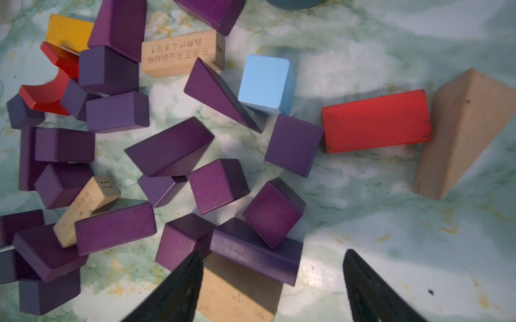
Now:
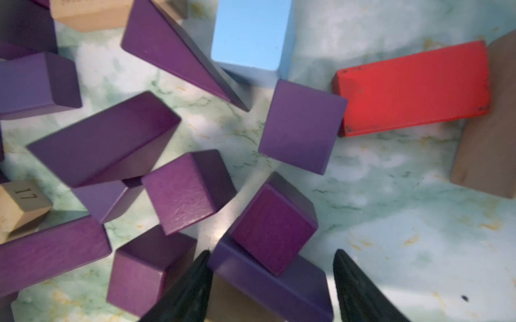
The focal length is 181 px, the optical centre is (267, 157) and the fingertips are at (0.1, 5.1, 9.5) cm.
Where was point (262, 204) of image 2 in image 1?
[264, 195]
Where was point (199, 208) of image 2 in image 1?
[223, 197]
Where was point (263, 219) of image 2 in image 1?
[265, 206]
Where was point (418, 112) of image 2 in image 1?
[378, 137]
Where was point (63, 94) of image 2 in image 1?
[140, 118]
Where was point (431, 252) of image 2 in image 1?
[400, 249]
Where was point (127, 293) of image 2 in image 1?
[170, 255]
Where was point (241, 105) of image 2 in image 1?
[256, 129]
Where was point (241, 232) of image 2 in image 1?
[249, 215]
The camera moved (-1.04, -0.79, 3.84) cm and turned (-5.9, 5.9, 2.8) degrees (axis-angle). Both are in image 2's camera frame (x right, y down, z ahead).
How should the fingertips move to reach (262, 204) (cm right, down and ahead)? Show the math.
In image 1: (264, 195)
Lens distortion: small
With the camera's turn undone = (264, 195) rotated by (5.9, -5.9, -2.8) degrees = (247, 177)
Shift in y = 177 - 204 = -27 px
Pixels from centre = 177 - 157 = 20 px
Depth = (focal length * move down - pixels from centre * move ahead) / shift = (181 * (-0.79) - 20 * 3.84) / (-27) = (-142.99 - 76.8) / (-27) = -219.79 / (-27) = 8.1 cm
Right of the camera = (x - centre x) * depth / focal length = (262 - 267) * 8.1 / 181 = -0.2 cm
Down from the camera = (y - centre y) * depth / focal length = (204 - 157) * 8.1 / 181 = 2.1 cm
Offset = (right, down, depth) - fingertips = (-0.2, 2.1, 8.1) - (0.1, 5.1, 9.5) = (-0.3, -3.0, -1.4) cm
Between the fingers? no
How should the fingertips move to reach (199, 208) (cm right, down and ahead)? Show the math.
In image 1: (223, 197)
Lens distortion: small
With the camera's turn undone = (223, 197) rotated by (5.9, -5.9, -2.8) degrees = (205, 181)
Shift in y = 181 - 208 = -27 px
Pixels from centre = 181 - 157 = 24 px
Depth = (focal length * move down - pixels from centre * move ahead) / shift = (181 * (-0.79) - 24 * 3.84) / (-27) = (-142.99 - 92.16) / (-27) = -235.15 / (-27) = 8.7 cm
Right of the camera ≈ -3.3 cm
Down from the camera ≈ 2.3 cm
Offset = (right, down, depth) - fingertips = (-3.3, 2.3, 8.7) - (0.1, 5.1, 9.5) = (-3.4, -2.8, -0.8) cm
Between the fingers? no
